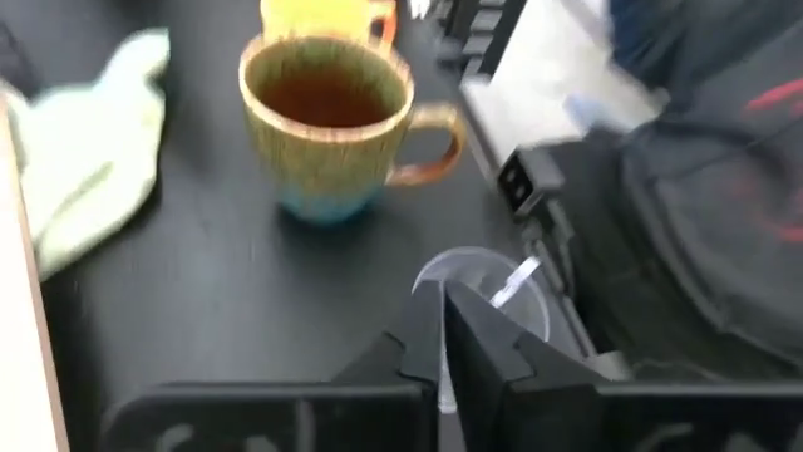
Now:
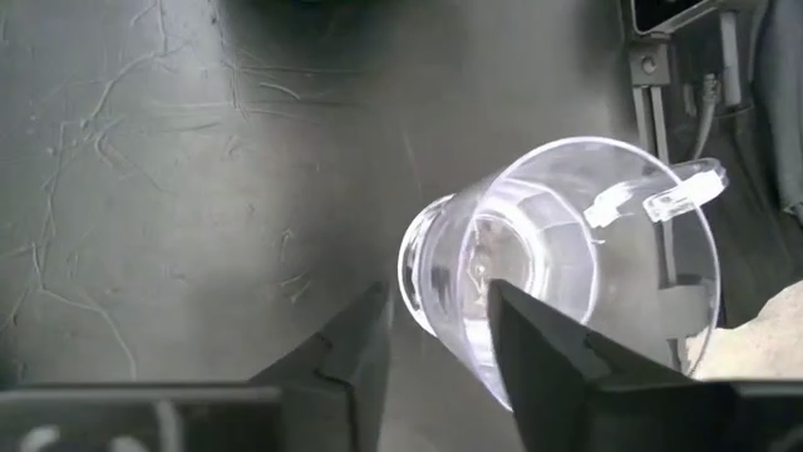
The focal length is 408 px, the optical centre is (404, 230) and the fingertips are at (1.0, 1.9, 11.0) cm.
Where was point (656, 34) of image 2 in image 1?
[521, 213]
